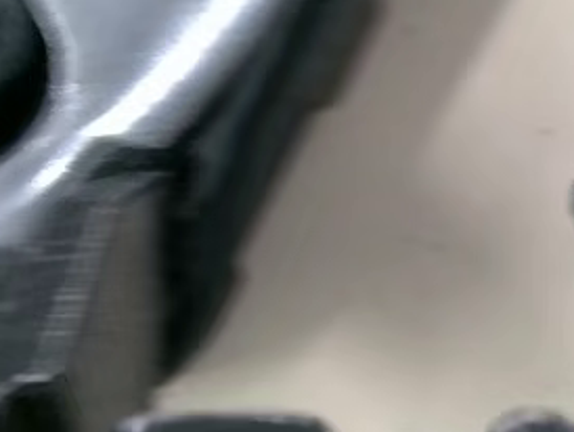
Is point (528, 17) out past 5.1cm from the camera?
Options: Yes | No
Yes
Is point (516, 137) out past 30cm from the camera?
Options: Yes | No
No
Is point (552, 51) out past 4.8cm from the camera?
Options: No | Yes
Yes
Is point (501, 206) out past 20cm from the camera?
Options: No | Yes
No
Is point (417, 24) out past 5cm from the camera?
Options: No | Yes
Yes
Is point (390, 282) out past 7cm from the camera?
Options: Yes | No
Yes
